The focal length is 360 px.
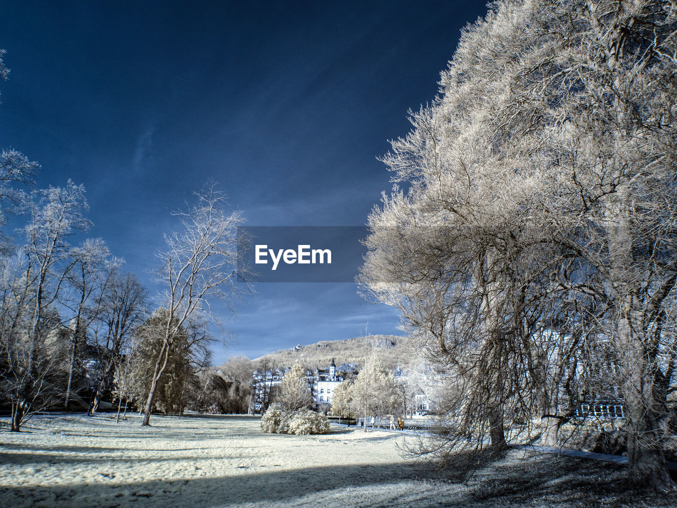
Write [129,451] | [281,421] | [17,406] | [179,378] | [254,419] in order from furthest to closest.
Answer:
[254,419] > [179,378] > [281,421] > [17,406] > [129,451]

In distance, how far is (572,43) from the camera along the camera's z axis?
19.9 feet

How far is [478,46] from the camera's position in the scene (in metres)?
7.61

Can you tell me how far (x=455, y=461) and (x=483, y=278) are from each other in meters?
2.57

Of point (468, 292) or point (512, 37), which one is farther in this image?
point (512, 37)

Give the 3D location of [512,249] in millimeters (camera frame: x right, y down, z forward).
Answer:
(2325, -60, 4758)

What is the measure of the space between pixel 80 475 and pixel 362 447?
31.8 ft

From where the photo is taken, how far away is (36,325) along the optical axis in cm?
1081

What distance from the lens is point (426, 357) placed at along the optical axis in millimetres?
6219

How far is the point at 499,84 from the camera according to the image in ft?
21.2

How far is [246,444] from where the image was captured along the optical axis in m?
11.8

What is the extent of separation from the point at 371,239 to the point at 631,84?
4.77 metres

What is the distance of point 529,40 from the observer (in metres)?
6.61

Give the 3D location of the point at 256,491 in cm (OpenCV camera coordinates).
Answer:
(-135, 390, 584)

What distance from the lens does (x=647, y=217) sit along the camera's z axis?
13.5 ft

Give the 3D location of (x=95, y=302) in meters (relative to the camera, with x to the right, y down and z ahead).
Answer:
(-16.62, 3.35, 24.36)

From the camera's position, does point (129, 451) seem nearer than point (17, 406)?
Yes

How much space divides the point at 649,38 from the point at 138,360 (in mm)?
26369

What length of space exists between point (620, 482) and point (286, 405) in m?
24.6

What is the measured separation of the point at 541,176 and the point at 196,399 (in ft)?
158

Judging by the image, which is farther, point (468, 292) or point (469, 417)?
point (468, 292)

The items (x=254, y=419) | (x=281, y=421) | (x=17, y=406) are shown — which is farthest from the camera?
(x=254, y=419)

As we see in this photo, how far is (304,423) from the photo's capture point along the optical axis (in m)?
18.8
